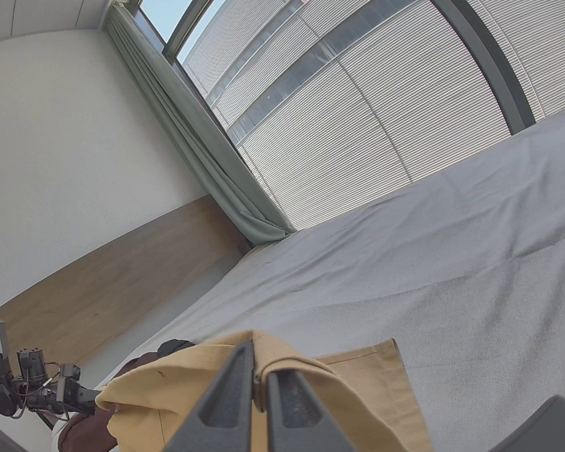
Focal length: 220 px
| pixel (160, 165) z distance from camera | 1.224 m |
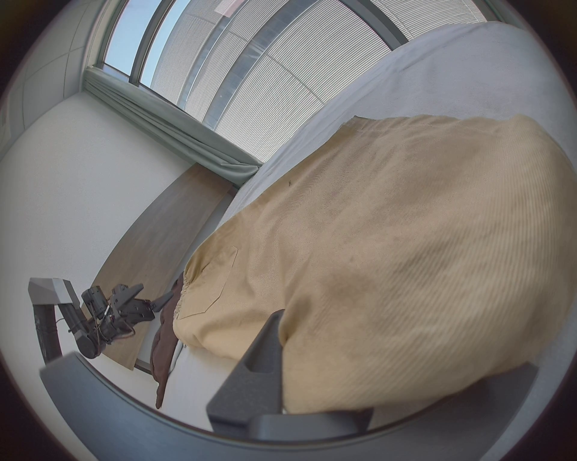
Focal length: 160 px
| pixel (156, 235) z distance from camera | 0.780 m |
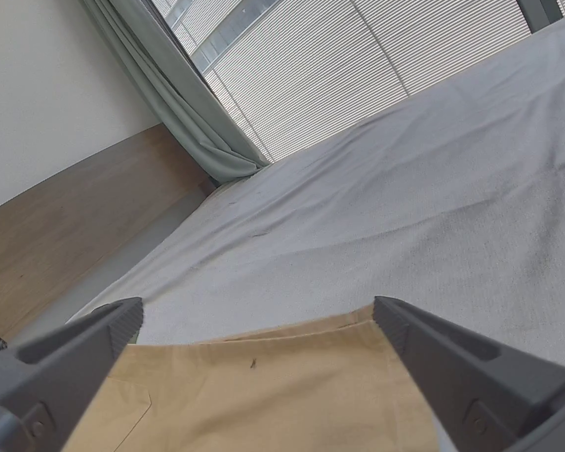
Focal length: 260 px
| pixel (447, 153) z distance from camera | 0.345 m |
